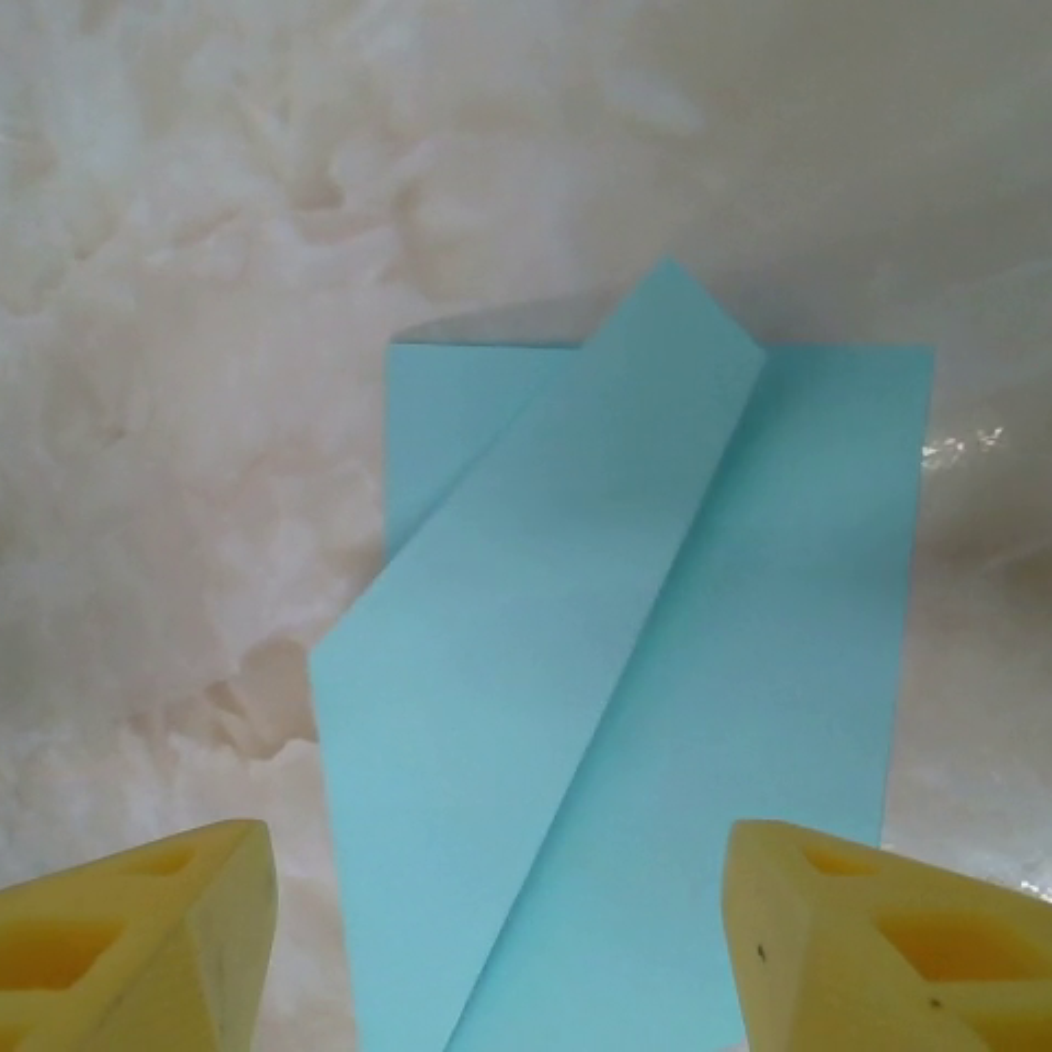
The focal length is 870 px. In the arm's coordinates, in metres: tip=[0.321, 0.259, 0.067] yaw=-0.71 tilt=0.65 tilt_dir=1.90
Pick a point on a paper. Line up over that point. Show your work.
Paper: pixel (467, 673)
Where the gripper would land: (685, 714)
Gap right in the picture ≈ -0.042 m
Gap up in the picture ≈ 0.000 m
Picture right, in the arm's axes = (cos(yaw), sin(yaw)) = (cos(-0.71), sin(-0.71)) = (0.758, -0.652)
Picture up, in the arm's axes = (-sin(yaw), cos(yaw)) = (0.652, 0.758)
Move = gap right * picture right + gap up * picture up = -0.042 * (0.758, -0.652) + 0.000 * (0.652, 0.758) = (-0.032, 0.027) m
Goal = tip + move = (0.321, 0.259) + (-0.032, 0.027) = (0.289, 0.286) m
Distance to move = sqrt((-0.032)^2 + 0.027^2) = 0.042 m
Lined up before moving (within 0.02 m)? 0.042 >= 0.02, so no
